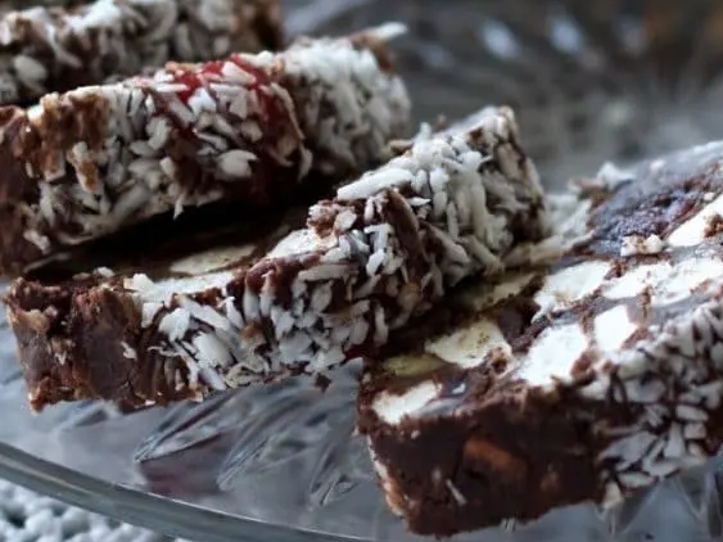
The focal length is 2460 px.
Input: For this image, is the sliced chocolate roll at [279, 279] less than 16in away from the camera?
Output: yes
Input: The cut cookie slice at [596, 347]: less than 6in from camera?
Output: no
Input: Compute the depth of the point at [504, 370] in camera coordinates.
Output: 9.2in
Input: How far is the cut cookie slice at [596, 347] from the sliced chocolate roll at [279, 279]?
Output: 1.2in
Input: How far does the point at [190, 244] lie from the point of view of this shot?
Output: 9.9in
Input: Estimate how far from the lens the point at [320, 86] is.
Output: 10.2in
Input: Need depth of the point at [409, 188] from the camera.
Output: 9.6in
Input: how far is the point at [409, 188] from the point at [320, 86] in real life
Output: 0.8in
